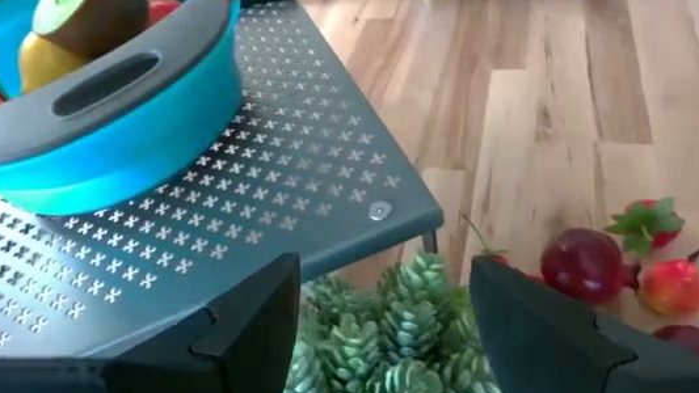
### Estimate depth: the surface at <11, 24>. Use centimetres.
25.4 centimetres

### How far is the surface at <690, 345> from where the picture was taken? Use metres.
0.211 metres

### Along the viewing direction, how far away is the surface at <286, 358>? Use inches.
3.6 inches

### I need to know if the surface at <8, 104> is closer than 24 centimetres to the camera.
Yep

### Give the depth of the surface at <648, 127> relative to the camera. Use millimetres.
364 millimetres

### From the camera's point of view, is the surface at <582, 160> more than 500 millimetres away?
Nope

